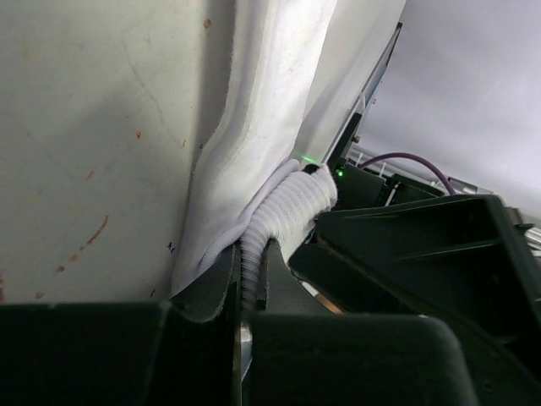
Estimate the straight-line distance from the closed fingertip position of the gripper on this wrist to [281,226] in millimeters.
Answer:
15

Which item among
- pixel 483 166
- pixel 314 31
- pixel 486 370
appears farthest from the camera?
pixel 483 166

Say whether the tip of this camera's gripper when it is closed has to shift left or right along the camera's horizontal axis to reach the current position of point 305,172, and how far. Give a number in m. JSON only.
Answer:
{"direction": "right", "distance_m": 0.023}

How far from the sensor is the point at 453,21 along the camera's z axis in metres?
0.464

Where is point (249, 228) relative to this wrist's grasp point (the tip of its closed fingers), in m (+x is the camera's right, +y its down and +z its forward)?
(-0.002, -0.008, -0.012)

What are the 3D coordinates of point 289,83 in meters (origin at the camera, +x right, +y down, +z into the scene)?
(0.007, -0.040, 0.110)

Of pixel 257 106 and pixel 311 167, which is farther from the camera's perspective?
pixel 311 167

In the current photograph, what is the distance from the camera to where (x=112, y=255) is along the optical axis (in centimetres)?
7.6

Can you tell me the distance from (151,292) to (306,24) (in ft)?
0.314

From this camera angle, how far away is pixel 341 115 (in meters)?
0.345

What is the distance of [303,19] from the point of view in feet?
0.318

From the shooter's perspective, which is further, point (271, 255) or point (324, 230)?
point (324, 230)

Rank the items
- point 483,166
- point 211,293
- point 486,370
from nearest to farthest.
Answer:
point 211,293
point 486,370
point 483,166

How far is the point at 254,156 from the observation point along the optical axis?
11.0 centimetres

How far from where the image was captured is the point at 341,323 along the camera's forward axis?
32mm

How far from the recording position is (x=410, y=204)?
156 mm

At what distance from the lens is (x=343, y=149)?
39.7 cm

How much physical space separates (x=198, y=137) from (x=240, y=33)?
0.027 m

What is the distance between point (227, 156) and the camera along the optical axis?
0.097 m

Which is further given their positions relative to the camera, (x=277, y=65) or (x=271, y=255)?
(x=271, y=255)

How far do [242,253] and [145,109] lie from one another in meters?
0.070

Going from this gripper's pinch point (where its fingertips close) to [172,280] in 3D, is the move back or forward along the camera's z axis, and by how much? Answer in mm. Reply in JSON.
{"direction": "back", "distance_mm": 35}

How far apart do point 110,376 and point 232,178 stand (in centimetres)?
8.1

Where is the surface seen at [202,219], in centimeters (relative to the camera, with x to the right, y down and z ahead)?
(-2.1, 0.5, 10.4)

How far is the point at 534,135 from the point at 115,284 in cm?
66.3

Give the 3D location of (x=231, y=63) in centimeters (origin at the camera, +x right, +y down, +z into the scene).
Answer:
(-1.0, -3.6, 8.4)

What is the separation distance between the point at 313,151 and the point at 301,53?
0.168 meters
